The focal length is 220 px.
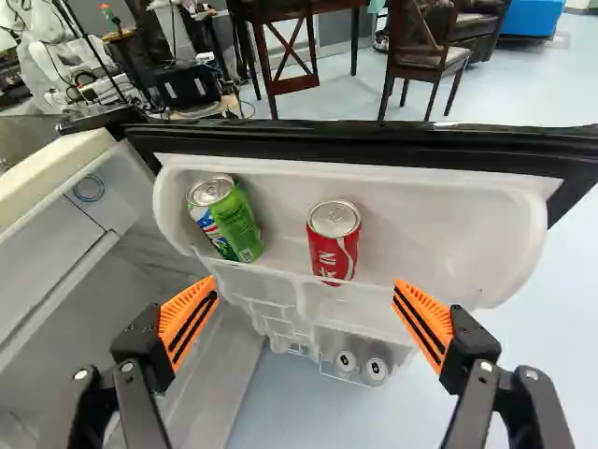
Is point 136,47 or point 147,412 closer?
point 147,412

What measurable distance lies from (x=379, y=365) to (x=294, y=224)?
0.492 meters

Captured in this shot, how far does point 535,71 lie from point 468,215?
133.10 inches

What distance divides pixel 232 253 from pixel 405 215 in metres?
0.214

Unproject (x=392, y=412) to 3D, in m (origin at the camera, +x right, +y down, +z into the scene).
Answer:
(0.250, 0.533, 0.658)

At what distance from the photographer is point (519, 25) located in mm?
2501

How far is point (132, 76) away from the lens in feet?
6.782

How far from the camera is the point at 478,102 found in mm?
1884

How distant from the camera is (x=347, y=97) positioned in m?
2.185

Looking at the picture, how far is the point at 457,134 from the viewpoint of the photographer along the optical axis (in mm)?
172

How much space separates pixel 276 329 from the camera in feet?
1.836

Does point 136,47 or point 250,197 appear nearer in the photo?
point 250,197

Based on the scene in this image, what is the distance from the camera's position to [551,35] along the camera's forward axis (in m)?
2.440

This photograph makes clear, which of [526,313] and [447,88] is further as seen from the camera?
[447,88]

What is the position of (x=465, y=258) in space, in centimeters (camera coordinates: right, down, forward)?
(17.3, 2.8, 24.5)

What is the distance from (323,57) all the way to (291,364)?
3.765 m

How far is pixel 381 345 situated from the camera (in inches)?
23.74
